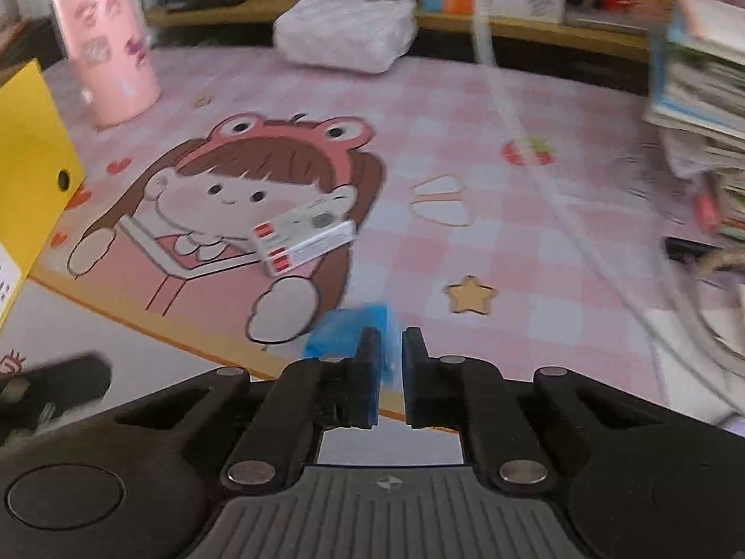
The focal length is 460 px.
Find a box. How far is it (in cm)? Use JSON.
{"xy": [302, 234], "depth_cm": 24.9}
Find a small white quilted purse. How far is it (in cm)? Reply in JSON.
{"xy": [353, 31], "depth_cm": 38.4}
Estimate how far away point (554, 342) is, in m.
0.21
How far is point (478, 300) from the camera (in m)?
0.23
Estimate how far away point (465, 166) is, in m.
0.31
